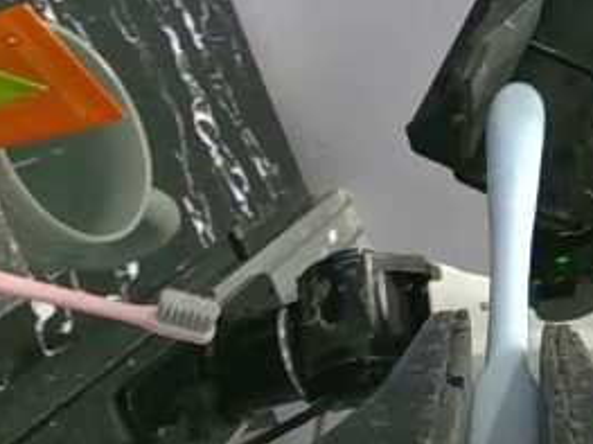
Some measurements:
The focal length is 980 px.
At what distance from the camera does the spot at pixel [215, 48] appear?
Approximately 30.7 in.

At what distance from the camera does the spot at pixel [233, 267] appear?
Approximately 28.9 in.

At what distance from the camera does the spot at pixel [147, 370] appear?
Approximately 23.2 in.

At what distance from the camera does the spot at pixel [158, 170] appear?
Approximately 26.2 in.

